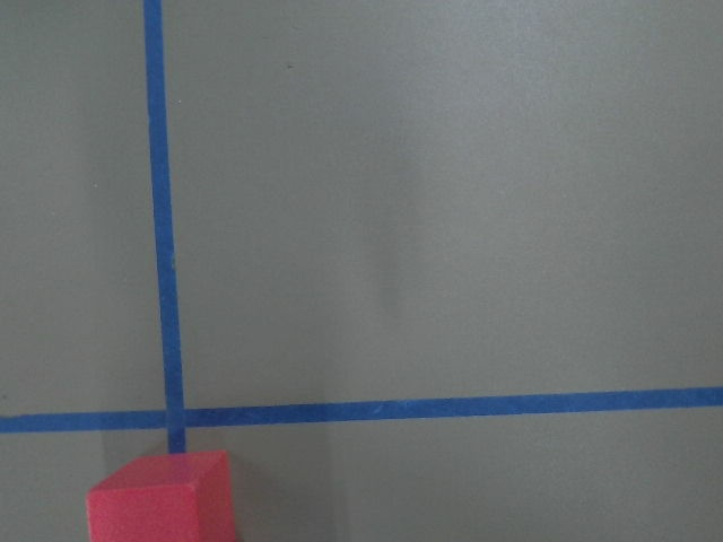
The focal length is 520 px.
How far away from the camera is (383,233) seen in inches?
10.95

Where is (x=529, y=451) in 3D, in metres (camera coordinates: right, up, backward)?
(0.088, -0.095, -0.273)

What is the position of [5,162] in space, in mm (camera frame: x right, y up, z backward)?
(-199, 60, -290)

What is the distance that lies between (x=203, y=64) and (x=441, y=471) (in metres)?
0.254

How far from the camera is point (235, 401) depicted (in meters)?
0.282

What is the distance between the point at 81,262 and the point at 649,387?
0.311 m

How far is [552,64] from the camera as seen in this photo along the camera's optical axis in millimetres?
274

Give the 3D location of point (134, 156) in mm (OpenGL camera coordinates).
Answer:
(-124, 62, -286)

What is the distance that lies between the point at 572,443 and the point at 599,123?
0.551 feet

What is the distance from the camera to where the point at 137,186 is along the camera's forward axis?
286mm

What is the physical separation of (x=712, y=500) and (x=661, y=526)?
0.029 metres

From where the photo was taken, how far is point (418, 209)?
10.92 inches

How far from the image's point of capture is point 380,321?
278 millimetres

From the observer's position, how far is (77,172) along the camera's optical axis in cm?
28.7

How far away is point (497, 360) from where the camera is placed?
27.4 centimetres

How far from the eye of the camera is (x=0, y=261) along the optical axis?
29.0 cm

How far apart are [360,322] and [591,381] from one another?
0.124 m

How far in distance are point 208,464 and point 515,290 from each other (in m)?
0.180
